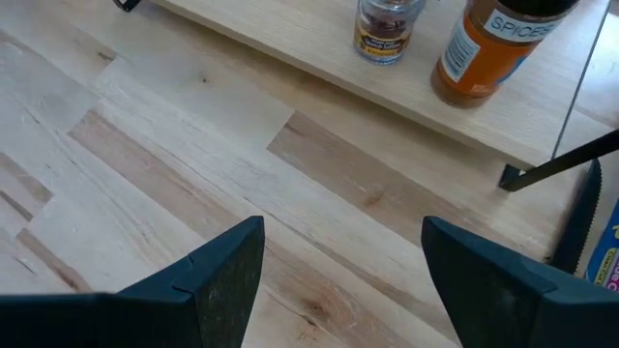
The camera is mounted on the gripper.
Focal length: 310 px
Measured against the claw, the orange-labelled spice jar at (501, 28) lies right.
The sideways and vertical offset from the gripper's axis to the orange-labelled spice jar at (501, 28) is 80 mm right and 70 mm up.
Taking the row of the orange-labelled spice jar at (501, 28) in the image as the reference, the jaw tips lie below it.
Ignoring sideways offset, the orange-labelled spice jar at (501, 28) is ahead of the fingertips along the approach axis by 71 mm.
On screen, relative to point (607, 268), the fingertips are higher.
